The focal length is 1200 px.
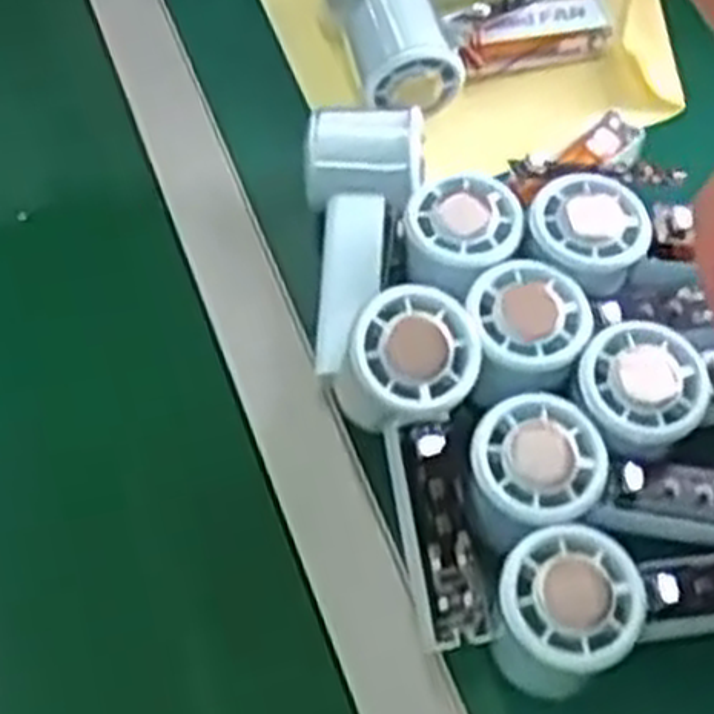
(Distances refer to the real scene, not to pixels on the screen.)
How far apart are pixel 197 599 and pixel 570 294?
0.456 metres

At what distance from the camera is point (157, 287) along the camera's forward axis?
2.476 ft

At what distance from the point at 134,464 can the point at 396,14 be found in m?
0.355

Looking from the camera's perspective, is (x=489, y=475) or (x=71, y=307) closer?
(x=489, y=475)

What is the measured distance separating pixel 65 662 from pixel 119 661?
0.124 feet

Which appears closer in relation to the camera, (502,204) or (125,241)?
(502,204)

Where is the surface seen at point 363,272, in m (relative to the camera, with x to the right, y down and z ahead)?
(0.003, -0.043, 0.599)

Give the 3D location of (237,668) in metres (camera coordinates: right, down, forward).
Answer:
(-0.089, 0.231, 0.928)

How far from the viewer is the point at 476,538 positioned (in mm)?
529

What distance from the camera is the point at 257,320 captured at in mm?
764

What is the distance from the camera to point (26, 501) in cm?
80.7

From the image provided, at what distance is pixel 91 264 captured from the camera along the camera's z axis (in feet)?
2.337

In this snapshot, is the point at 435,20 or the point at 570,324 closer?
the point at 570,324

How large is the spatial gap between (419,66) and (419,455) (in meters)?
0.230

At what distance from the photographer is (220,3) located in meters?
0.739

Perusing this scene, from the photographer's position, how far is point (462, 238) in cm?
56.4

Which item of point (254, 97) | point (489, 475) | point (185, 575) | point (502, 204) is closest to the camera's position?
point (489, 475)

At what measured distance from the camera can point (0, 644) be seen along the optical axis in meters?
0.846

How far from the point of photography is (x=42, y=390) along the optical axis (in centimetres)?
76.0

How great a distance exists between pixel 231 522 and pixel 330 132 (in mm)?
379

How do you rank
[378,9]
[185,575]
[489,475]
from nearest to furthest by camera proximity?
[489,475] < [378,9] < [185,575]

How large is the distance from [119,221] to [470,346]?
0.264 m

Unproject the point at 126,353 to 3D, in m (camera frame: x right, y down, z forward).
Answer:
(-0.147, -0.003, 0.778)
